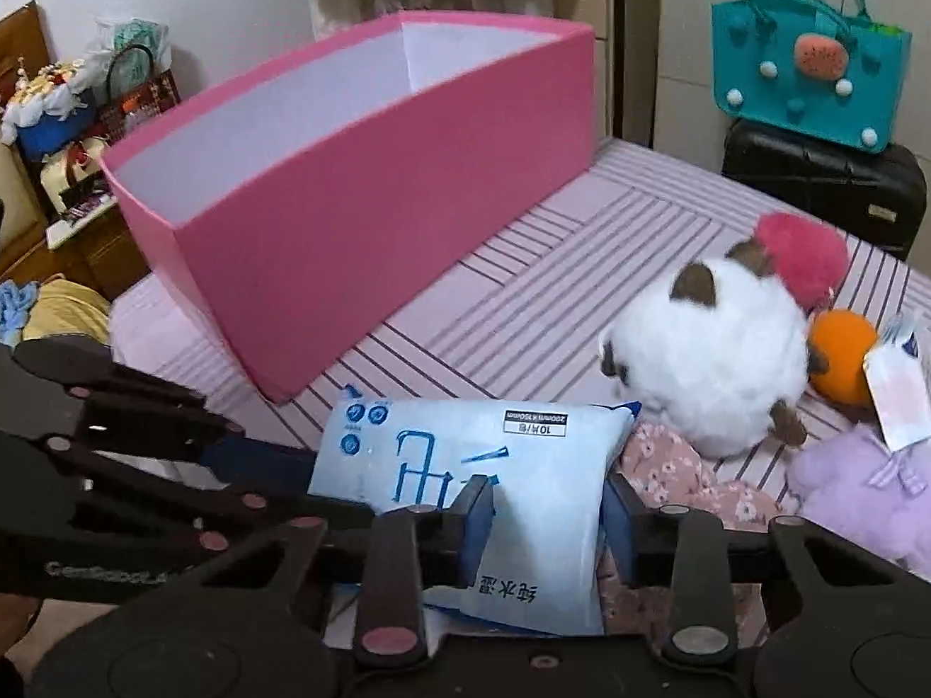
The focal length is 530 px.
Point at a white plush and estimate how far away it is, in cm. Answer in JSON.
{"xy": [714, 369], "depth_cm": 17.4}
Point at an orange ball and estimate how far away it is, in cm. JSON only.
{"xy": [844, 337], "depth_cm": 20.3}
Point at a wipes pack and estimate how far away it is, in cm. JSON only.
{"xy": [388, 455], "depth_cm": 17.0}
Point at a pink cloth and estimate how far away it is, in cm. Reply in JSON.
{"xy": [663, 468], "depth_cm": 16.5}
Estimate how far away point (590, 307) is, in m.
0.27
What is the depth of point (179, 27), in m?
0.87
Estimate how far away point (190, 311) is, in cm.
23.5
